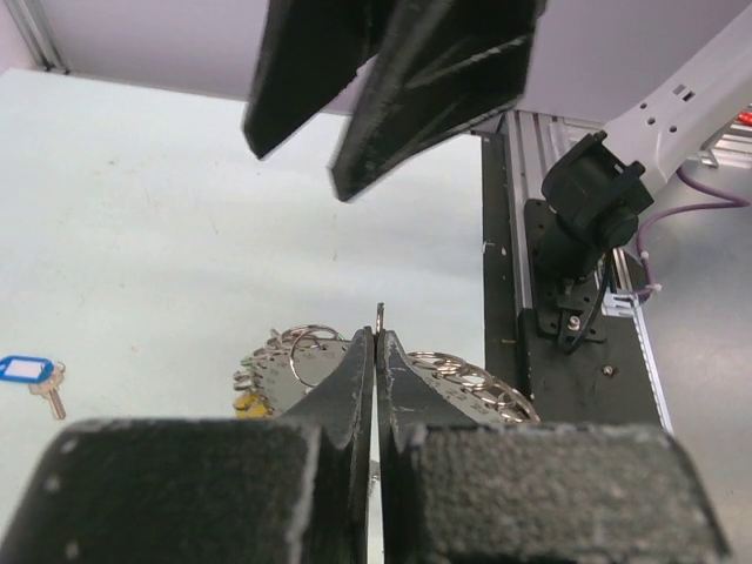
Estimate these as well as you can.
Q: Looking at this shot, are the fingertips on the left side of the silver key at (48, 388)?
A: no
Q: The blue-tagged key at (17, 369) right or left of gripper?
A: left
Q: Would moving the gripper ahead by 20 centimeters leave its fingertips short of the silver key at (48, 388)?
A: no
